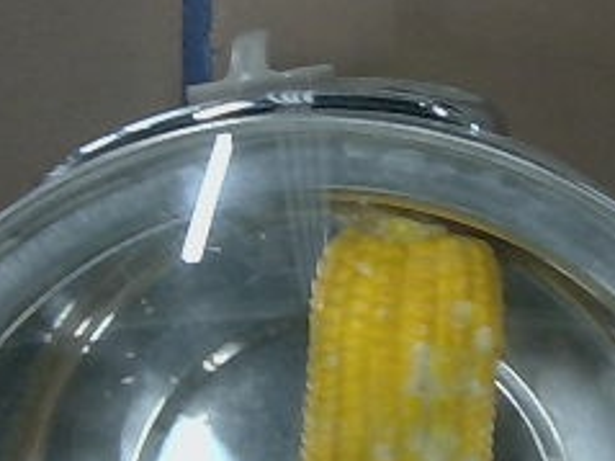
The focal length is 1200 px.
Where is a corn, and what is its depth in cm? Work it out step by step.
Pixel: (410, 297)
Edges: (304, 423), (489, 438)
Size in the image = sqrt((489 - 304)**2 + (438 - 423)**2) = 186 px
Physical size ~ 4.8 cm
Depth = focal length * physical size / size in the image = 1200 * 4.8 / 186 = 31.0 cm
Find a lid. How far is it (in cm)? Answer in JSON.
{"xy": [65, 426], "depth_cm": 34.3}
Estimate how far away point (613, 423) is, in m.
0.352
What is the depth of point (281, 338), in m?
0.361
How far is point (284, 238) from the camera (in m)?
0.333
